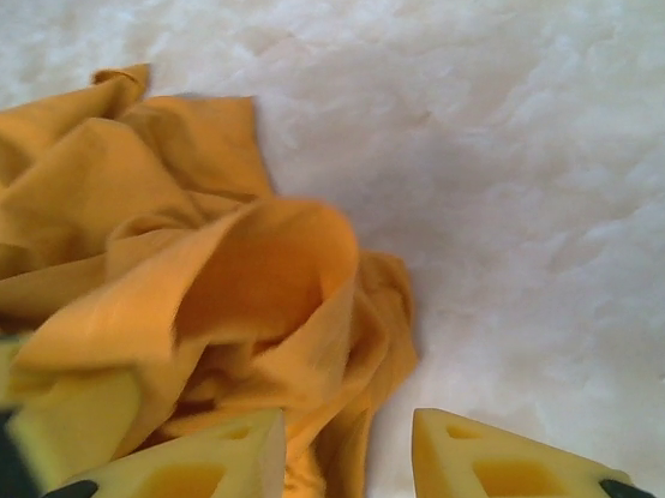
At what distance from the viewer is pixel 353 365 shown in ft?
0.634

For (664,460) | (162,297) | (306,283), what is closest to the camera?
(162,297)

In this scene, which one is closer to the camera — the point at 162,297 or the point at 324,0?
the point at 162,297

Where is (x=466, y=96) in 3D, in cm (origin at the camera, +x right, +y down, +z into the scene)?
(7.7, -8.8, 26.9)

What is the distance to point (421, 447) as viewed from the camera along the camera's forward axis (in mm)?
82

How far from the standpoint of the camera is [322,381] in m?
0.157

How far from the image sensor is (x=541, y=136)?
24.5 centimetres

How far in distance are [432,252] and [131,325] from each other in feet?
0.544

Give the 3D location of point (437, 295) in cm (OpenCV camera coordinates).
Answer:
(5.3, 2.4, 23.8)

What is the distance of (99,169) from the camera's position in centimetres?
29.2

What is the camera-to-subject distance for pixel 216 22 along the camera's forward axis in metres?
0.374

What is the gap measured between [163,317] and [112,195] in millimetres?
203

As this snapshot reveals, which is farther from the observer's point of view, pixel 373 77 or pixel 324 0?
pixel 324 0

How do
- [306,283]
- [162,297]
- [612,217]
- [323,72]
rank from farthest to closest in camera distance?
[323,72] → [612,217] → [306,283] → [162,297]

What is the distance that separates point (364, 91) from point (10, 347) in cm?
23.3

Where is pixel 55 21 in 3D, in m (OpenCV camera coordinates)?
(-0.270, -0.223, 0.466)

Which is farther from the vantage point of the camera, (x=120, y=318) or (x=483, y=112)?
(x=483, y=112)

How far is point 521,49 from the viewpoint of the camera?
0.266m

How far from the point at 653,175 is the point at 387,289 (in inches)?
5.41

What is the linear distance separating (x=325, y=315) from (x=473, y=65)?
20.2 centimetres

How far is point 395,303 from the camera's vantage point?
0.222 meters

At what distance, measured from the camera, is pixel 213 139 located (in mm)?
302

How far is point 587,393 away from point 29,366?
208 mm
